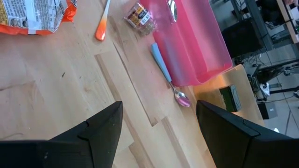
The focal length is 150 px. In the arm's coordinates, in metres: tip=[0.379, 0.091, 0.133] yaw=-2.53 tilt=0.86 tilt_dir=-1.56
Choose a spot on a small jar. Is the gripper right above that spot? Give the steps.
Small jar: at (139, 16)
Where the gripper would land: (101, 120)
Gap right in the picture ≈ 0.040 m
Gap up in the picture ≈ 0.184 m
Picture right, in the arm's axes = (cos(yaw), sin(yaw)) = (cos(-2.53), sin(-2.53)) = (-0.819, -0.574)
Picture up, in the arm's axes = (-sin(yaw), cos(yaw)) = (0.574, -0.819)
Move = gap right × picture right + gap up × picture up = 0.040 × (-0.819, -0.574) + 0.184 × (0.574, -0.819) = (0.073, -0.174) m
New position = tip + move = (0.379, 0.091) + (0.073, -0.174) = (0.452, -0.083) m
Length of the move = √(0.073² + (-0.174)²) = 0.189 m
Lined up (within 0.02 m)? 0.189 ≥ 0.02, so no
